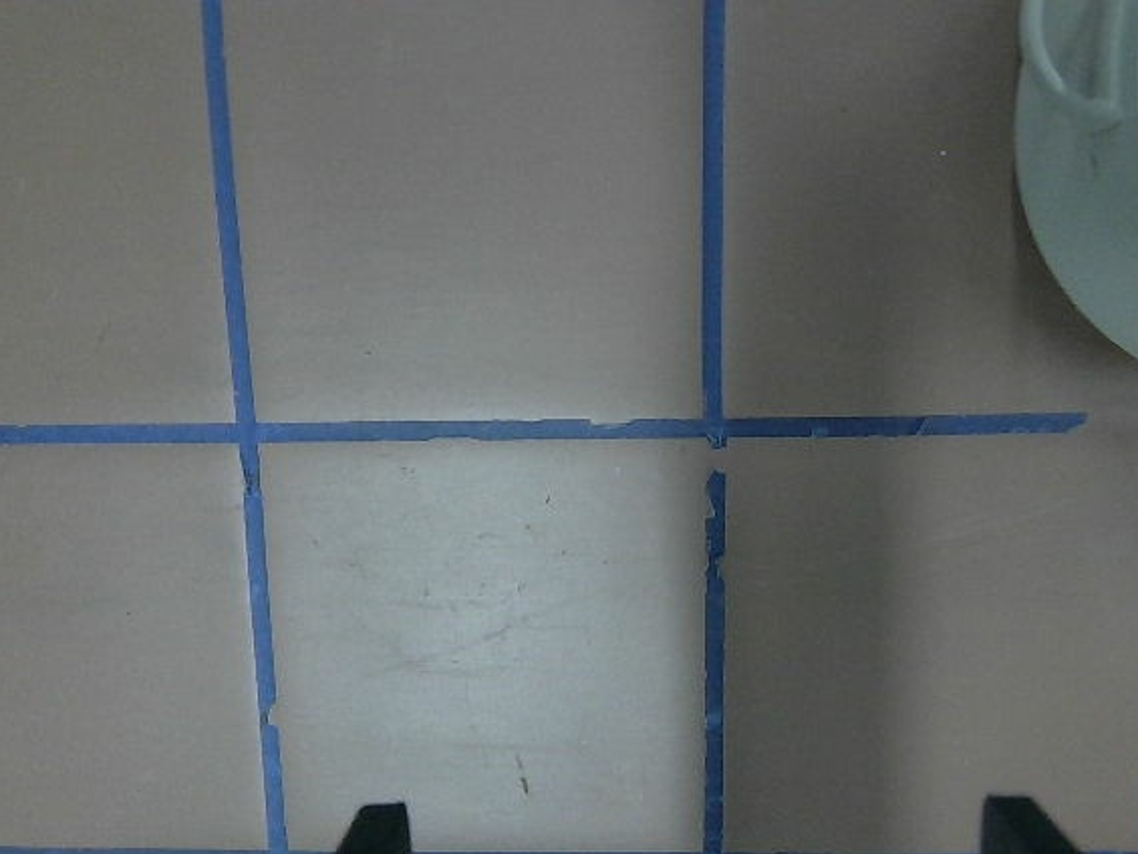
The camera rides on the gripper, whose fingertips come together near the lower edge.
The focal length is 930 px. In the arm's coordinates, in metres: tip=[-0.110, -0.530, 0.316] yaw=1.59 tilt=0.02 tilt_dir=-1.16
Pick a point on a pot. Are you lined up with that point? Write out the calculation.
Pot: at (1104, 242)
Where the gripper would land: (658, 523)
Error right in the image ≈ 0.174 m
Error up in the image ≈ 0.123 m
Image right, in the arm's axes = (cos(yaw), sin(yaw)) = (cos(1.59), sin(1.59)) = (-0.019, 1.000)
Image up, in the arm's axes = (-sin(yaw), cos(yaw)) = (-1.000, -0.019)
Move = error right · image right + error up · image up = 0.174 · (-0.019, 1.000) + 0.123 · (-1.000, -0.019) = (-0.126, 0.172) m
Target = tip + move = (-0.110, -0.530) + (-0.126, 0.172) = (-0.236, -0.358) m
Length of the move = √((-0.126)² + 0.172²) = 0.213 m
Lined up (within 0.02 m)? 0.213 ≥ 0.02, so no
